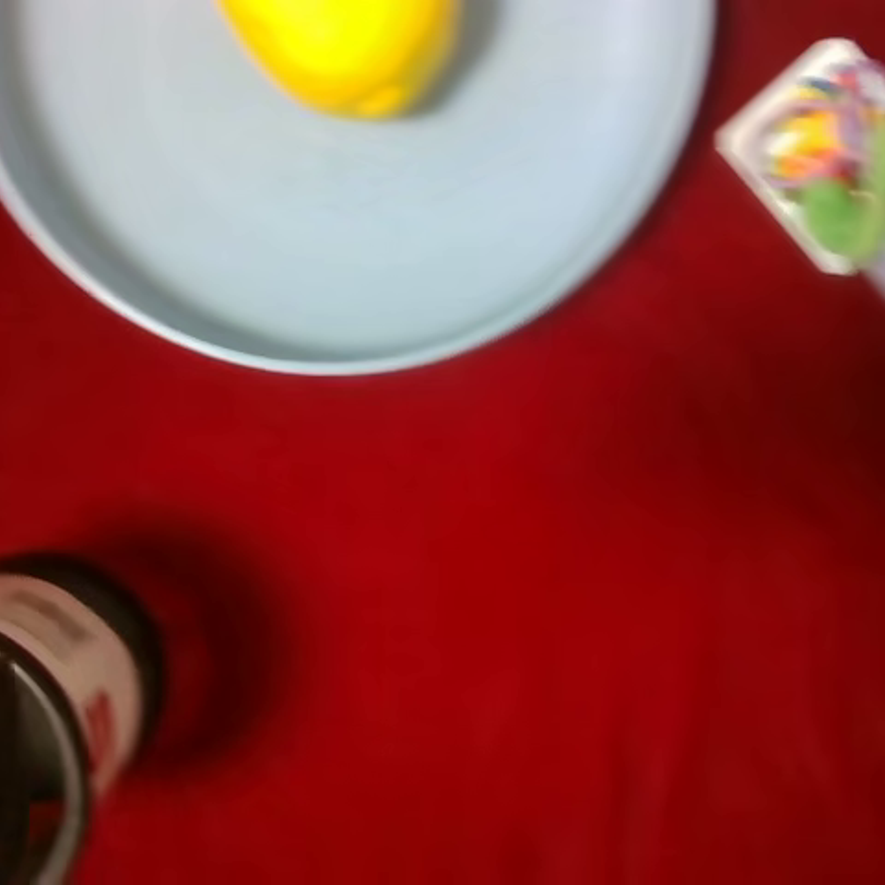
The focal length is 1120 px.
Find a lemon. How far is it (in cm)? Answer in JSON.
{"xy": [362, 59], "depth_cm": 30.3}
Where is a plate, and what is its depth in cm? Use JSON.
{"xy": [277, 235], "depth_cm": 35.8}
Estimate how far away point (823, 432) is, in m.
0.373
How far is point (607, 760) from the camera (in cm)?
38.3
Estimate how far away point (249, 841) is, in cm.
38.4
